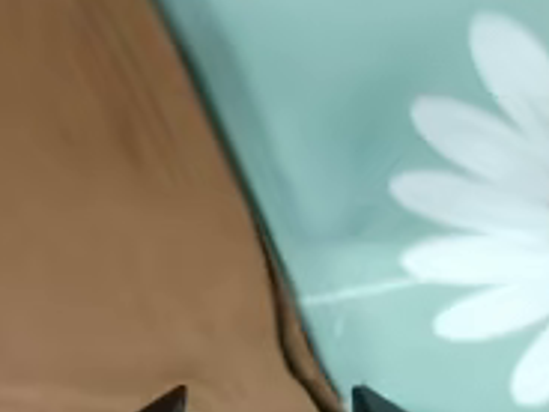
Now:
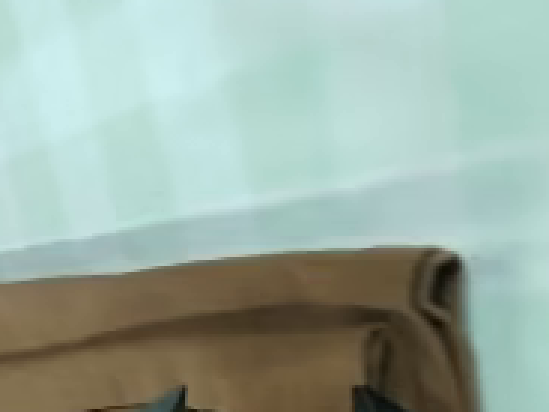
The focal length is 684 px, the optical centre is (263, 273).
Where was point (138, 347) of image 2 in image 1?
out of view
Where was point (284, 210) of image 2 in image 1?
out of view
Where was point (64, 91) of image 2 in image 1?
out of view
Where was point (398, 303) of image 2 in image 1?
out of view
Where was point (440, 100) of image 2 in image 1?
out of view
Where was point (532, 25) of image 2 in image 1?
out of view
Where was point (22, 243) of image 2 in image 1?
out of view
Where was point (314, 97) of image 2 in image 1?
out of view
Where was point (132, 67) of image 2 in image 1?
out of view
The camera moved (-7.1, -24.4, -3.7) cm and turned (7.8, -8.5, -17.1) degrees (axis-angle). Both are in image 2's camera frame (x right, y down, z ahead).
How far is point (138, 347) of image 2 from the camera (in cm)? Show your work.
Match in image 1: out of view, so can't triangulate
Depth by eye ~ 28.7 cm
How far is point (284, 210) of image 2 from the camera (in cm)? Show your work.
Match in image 1: out of view, so can't triangulate
Depth by eye ~ 22.9 cm
